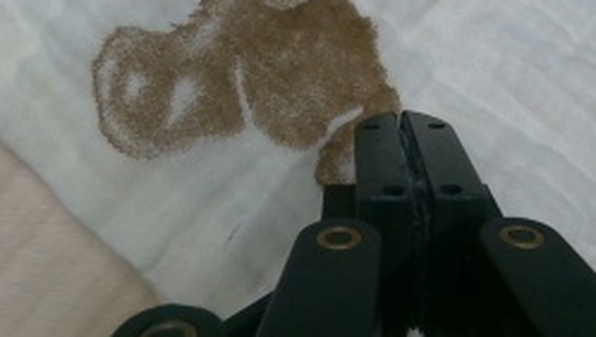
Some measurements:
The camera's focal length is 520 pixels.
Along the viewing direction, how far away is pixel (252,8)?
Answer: about 4.7 inches
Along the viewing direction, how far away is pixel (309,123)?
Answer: about 4.5 inches
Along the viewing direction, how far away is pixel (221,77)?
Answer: about 4.5 inches
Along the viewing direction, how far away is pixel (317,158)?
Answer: about 4.4 inches
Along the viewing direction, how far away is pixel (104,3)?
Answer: about 4.6 inches
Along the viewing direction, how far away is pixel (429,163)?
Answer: about 3.4 inches
